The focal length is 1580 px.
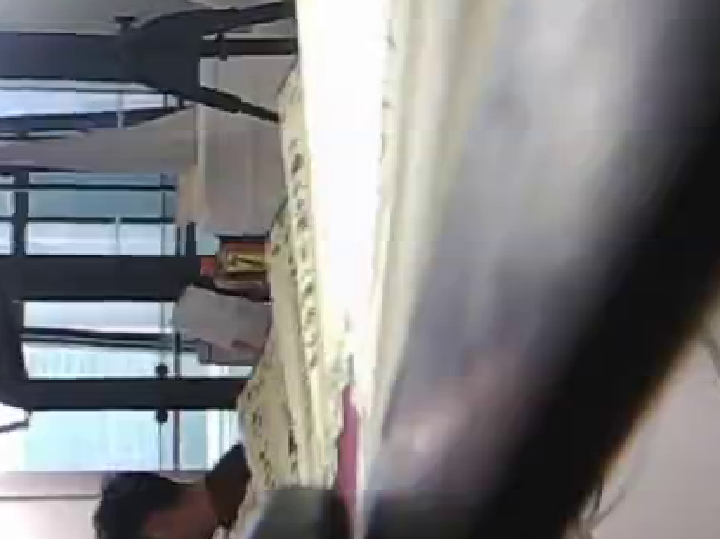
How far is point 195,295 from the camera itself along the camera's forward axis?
2863 millimetres

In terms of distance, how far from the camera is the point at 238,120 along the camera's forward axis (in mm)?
2687

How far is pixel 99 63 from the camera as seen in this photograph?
239.3cm

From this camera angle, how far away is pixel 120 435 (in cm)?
544.2

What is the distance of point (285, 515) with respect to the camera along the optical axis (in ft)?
0.360

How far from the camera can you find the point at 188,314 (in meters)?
2.902

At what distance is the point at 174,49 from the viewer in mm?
2337

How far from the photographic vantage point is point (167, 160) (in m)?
3.605

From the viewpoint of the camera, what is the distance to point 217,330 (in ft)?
9.501
